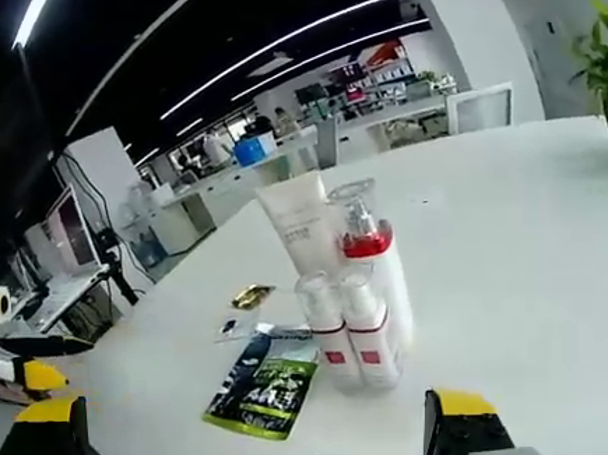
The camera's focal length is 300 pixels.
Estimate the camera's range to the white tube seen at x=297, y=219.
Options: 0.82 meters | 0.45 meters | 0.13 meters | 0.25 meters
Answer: 0.25 meters
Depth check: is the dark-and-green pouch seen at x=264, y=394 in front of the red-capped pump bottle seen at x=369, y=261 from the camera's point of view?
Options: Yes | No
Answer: No
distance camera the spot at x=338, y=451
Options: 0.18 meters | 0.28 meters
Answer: 0.18 meters
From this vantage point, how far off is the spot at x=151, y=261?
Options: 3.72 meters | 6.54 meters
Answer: 3.72 meters
